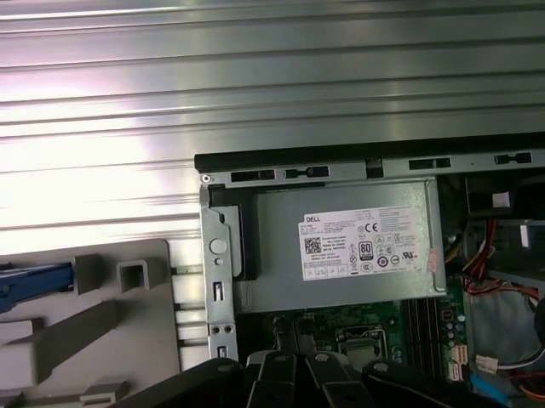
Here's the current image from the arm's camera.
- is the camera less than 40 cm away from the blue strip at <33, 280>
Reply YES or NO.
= YES
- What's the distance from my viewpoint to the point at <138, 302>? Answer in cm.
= 36.3
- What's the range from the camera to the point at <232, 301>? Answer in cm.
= 20.1
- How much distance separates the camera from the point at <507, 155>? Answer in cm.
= 21.3
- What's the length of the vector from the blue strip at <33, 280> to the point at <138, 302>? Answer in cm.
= 11.1
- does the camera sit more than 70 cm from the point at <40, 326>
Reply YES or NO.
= NO
